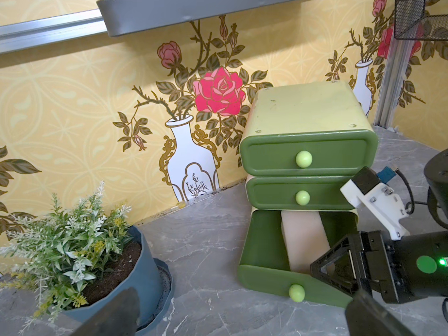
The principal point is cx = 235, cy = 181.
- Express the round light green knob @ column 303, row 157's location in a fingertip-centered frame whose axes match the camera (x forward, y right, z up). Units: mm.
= (208, 89, 77)
